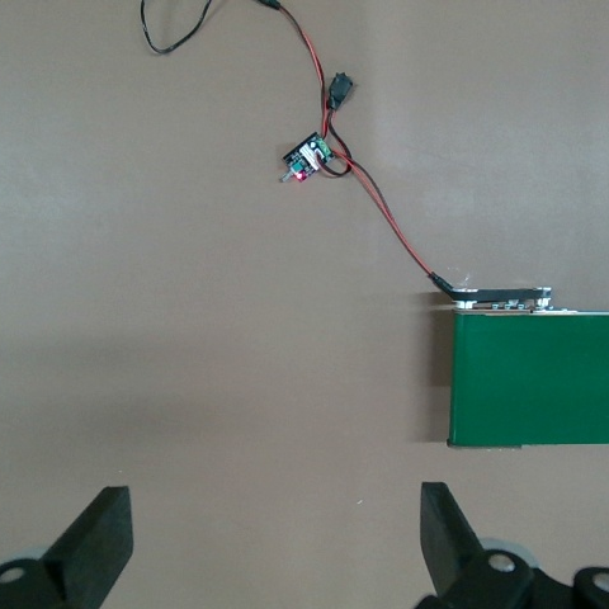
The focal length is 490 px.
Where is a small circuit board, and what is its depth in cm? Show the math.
Pixel: (312, 151)
Edges: (280, 180), (325, 143)
Apparent size = √((325 − 280)² + (180 − 143)²) = 58 px
Real size ≈ 6.7 cm
Depth = focal length × real size / apparent size = 490 × 6.7 / 58 = 56.6 cm
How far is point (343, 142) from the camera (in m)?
0.57
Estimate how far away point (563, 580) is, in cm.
65.1
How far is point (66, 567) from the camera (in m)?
0.11
